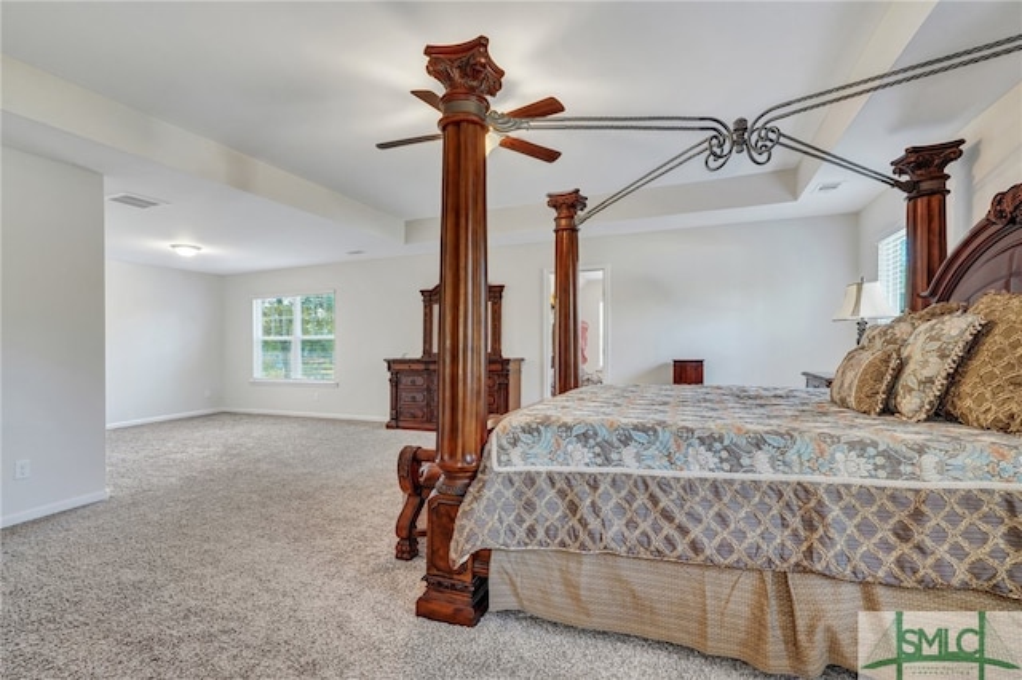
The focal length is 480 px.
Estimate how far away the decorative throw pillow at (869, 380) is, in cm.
193.0
